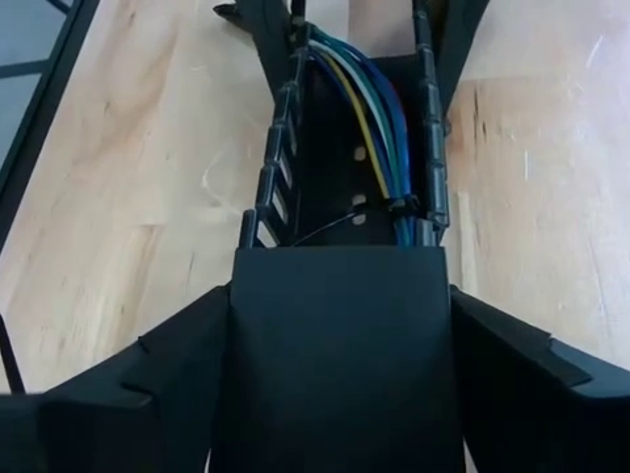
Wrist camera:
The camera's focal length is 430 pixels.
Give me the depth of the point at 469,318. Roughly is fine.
Approximately 9 cm.
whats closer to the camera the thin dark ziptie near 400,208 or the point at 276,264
The point at 276,264.
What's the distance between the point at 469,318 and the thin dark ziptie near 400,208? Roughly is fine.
Approximately 4 cm.
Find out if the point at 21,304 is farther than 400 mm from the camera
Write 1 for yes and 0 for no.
0
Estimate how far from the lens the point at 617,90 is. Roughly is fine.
Approximately 15 cm.
